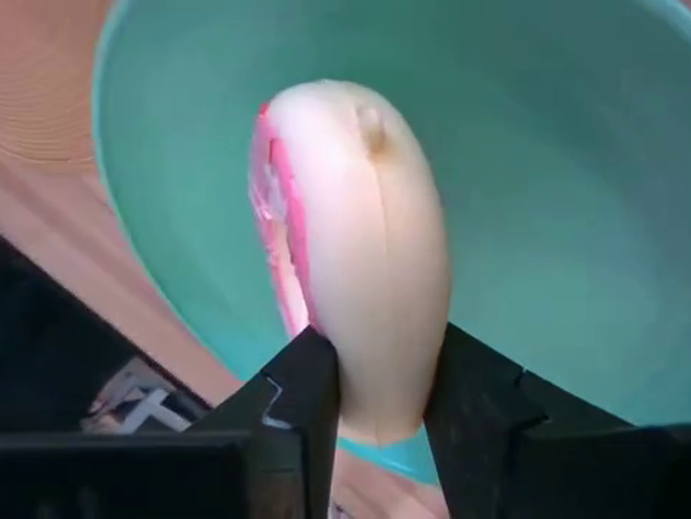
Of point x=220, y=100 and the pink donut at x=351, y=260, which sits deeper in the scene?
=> point x=220, y=100
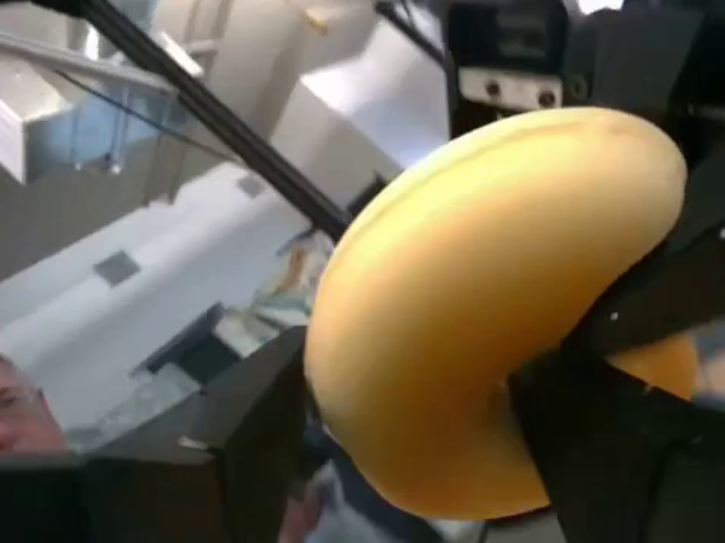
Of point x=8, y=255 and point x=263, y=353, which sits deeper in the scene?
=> point x=8, y=255
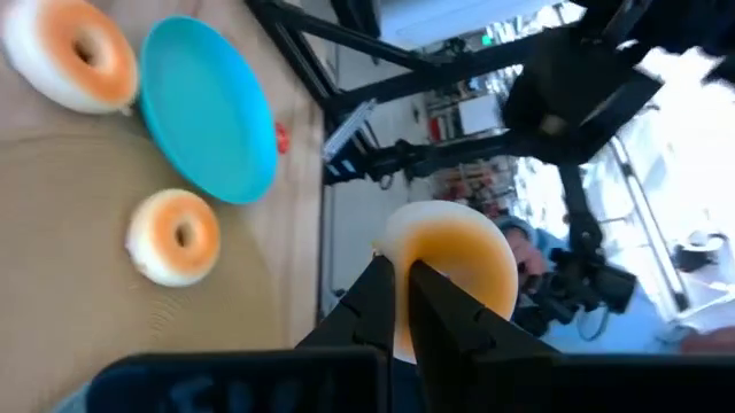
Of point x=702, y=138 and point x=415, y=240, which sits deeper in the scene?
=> point x=702, y=138
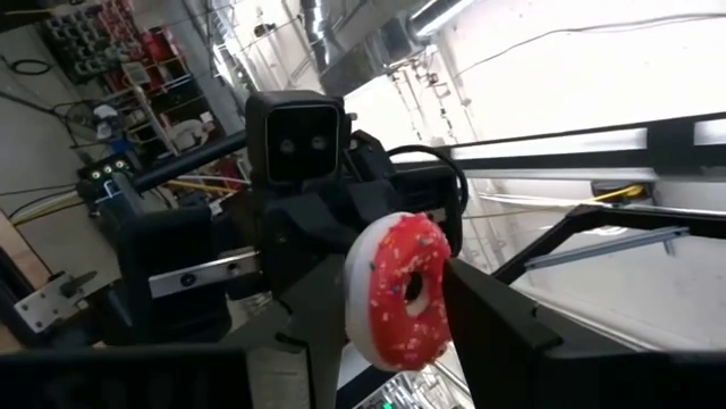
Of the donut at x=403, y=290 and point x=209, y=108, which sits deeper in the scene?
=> point x=209, y=108
